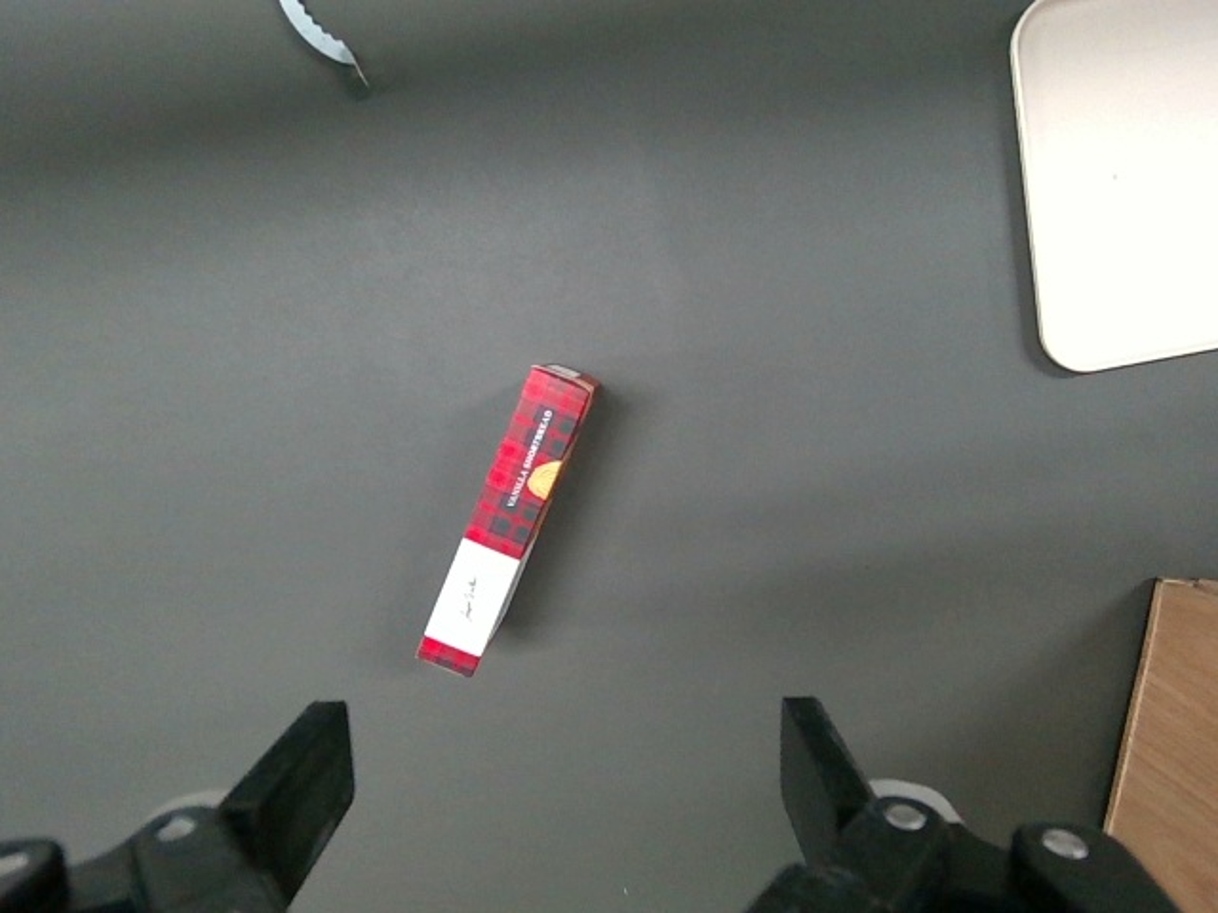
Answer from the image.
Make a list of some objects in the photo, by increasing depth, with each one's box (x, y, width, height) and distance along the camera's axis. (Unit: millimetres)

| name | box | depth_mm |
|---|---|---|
| red plaid box | [417, 365, 182, 312] | 483 |
| white serrated knife | [280, 0, 89, 87] | 517 |
| white tray | [1011, 0, 207, 371] | 523 |

